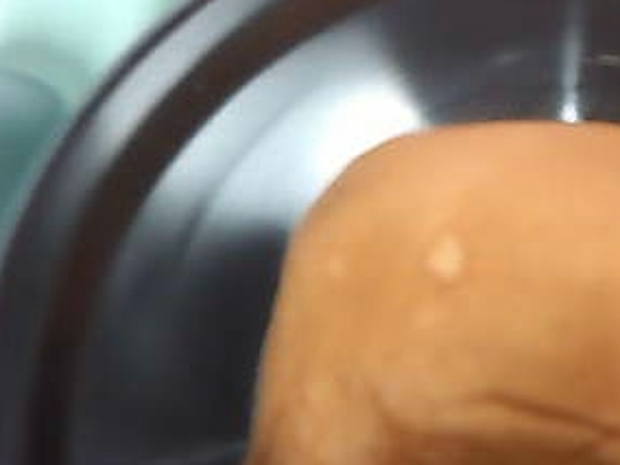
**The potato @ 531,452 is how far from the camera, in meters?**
0.065 m or so.

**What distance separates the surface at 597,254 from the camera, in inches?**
It's 2.7 in away.

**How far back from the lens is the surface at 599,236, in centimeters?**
The surface at 599,236 sits about 6.8 cm away.

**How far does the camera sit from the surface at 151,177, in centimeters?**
It's about 13.2 cm away.

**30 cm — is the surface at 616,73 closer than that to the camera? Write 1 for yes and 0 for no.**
1

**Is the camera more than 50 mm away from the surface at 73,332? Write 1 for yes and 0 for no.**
1

